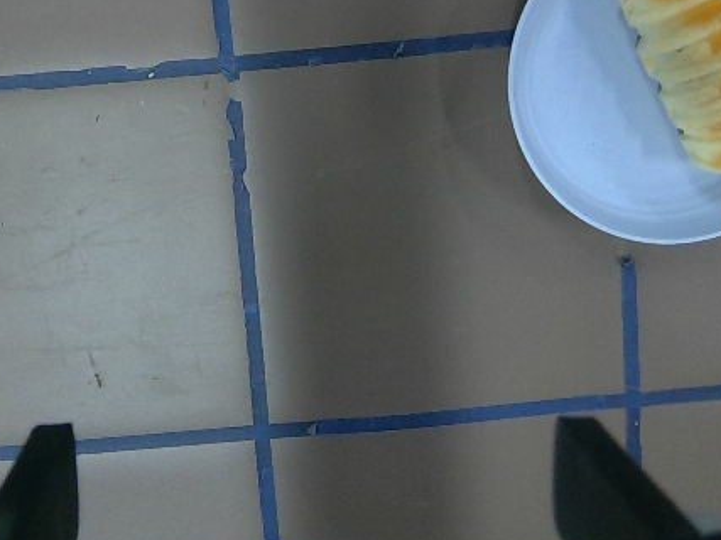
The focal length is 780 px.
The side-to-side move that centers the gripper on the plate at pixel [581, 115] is 18.9 centimeters to the right.
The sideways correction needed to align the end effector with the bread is 23.9 centimeters to the right.
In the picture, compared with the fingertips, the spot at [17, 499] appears lower.
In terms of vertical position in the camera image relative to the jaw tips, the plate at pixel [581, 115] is further up.
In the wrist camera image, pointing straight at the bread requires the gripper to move up.
